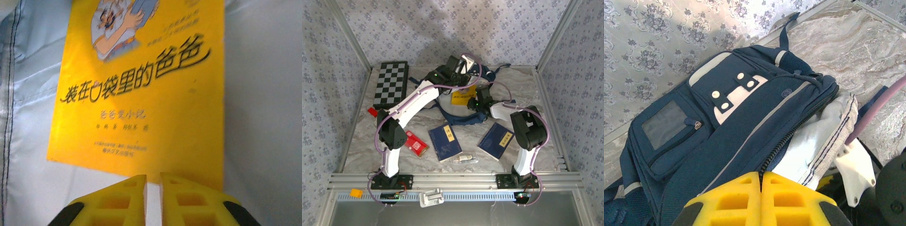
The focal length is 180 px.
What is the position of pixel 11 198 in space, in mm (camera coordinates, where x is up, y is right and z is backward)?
(-103, -168, -219)

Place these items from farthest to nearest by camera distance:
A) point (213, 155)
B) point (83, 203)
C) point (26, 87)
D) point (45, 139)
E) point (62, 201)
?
point (26, 87) > point (45, 139) > point (62, 201) > point (213, 155) > point (83, 203)

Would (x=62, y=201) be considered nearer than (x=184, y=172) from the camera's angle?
No

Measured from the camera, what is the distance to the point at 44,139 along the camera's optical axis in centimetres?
20.4

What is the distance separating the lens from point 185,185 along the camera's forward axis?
0.077m

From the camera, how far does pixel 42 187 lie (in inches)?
7.66

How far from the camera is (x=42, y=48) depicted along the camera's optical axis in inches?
9.10

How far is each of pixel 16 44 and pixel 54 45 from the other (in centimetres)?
9.5

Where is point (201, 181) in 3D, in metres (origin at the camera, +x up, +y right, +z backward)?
(-0.035, 0.025, -0.094)

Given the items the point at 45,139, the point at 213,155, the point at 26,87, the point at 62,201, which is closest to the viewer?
the point at 213,155

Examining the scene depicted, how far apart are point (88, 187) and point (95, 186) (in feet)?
0.033

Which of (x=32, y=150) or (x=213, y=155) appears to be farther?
(x=32, y=150)

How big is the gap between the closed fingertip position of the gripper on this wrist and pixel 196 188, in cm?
2.7

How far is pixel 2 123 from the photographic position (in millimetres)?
245

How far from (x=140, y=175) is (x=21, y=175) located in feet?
0.661

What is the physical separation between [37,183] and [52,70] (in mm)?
128

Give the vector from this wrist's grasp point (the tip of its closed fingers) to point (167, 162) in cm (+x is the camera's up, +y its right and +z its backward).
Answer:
(0.7, 0.8, -1.2)

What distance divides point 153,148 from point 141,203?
0.159ft

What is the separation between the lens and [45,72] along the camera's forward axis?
22.0 centimetres

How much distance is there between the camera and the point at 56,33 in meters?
0.221

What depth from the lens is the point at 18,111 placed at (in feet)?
0.782

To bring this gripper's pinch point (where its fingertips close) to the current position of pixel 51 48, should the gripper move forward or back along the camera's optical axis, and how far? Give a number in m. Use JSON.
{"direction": "forward", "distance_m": 0.127}

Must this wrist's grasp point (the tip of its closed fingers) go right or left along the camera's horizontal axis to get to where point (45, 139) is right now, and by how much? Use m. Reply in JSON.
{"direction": "left", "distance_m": 0.119}

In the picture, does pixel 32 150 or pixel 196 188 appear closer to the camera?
pixel 196 188

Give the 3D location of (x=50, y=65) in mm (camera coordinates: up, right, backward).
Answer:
(57, -120, -217)

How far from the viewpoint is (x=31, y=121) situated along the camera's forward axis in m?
0.222

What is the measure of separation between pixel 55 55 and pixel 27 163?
0.427 ft
